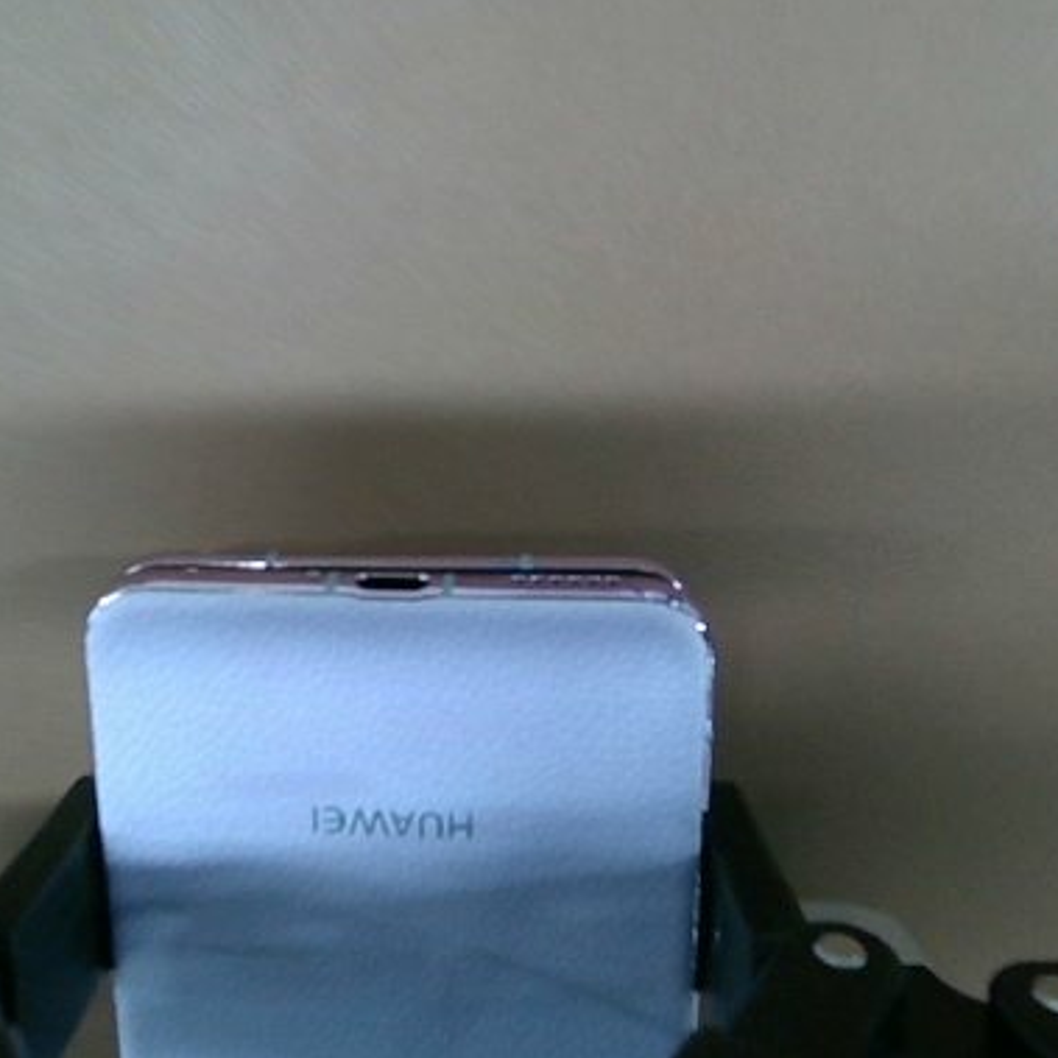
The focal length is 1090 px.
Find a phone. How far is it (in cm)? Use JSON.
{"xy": [400, 785], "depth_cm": 12.9}
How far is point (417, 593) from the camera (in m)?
0.129
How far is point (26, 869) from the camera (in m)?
0.126
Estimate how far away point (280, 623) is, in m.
0.127
